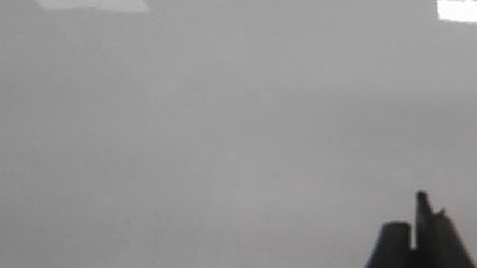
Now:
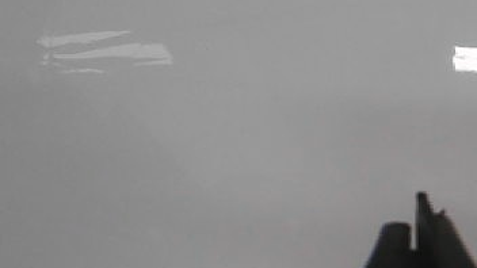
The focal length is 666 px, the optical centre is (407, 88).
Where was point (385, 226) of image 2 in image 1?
on the gripper
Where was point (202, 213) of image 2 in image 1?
out of view
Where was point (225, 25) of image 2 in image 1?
out of view
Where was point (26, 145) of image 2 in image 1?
out of view
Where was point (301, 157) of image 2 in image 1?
out of view
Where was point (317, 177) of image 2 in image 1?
out of view
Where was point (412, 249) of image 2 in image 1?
on the gripper
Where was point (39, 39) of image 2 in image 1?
out of view
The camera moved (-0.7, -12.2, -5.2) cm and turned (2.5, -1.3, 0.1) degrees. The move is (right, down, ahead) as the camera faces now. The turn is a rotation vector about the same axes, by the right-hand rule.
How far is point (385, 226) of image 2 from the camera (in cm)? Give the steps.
In image 1: it moves with the camera, so can't triangulate
Depth ≈ 35.7 cm
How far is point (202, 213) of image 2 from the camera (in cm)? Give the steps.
In image 1: out of view, so can't triangulate
Depth ≈ 38.6 cm
